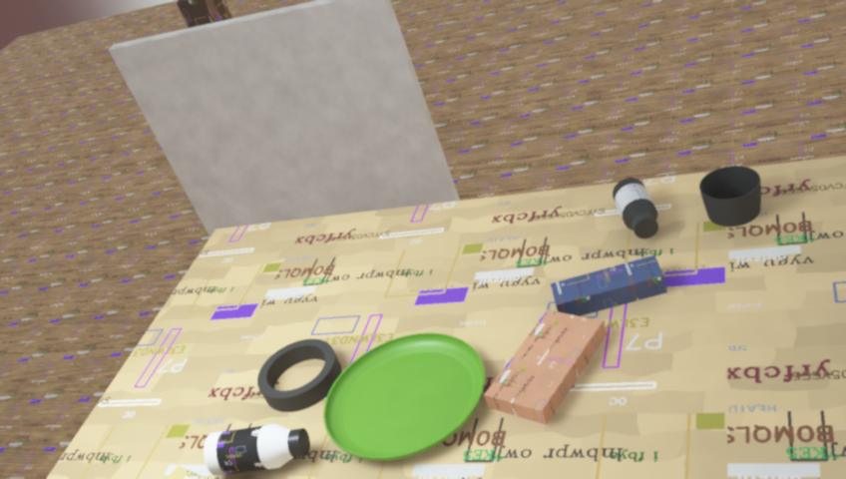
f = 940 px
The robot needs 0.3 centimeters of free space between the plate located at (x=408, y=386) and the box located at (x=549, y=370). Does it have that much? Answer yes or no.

yes

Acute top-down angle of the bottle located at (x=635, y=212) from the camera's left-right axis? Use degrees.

86 degrees

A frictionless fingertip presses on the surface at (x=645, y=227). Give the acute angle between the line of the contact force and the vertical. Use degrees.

90 degrees

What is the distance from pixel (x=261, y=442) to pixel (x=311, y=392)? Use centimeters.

10.1 centimeters

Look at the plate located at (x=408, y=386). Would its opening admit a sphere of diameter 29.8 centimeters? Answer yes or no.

no

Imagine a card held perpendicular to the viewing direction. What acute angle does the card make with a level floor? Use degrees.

57 degrees

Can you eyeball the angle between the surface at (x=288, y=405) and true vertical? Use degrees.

0 degrees

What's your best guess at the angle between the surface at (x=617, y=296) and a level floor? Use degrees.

90 degrees

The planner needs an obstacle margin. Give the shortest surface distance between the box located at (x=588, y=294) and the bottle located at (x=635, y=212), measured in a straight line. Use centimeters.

5.9 centimeters

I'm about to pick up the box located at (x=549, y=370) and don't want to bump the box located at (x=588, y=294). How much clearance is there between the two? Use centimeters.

0.5 centimeters

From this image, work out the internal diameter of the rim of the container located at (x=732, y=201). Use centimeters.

6.7 centimeters

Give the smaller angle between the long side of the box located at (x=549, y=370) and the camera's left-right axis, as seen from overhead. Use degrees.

54 degrees

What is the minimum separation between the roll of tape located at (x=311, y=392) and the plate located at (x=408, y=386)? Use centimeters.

1.1 centimeters

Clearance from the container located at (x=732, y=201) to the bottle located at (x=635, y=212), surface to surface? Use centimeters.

5.5 centimeters

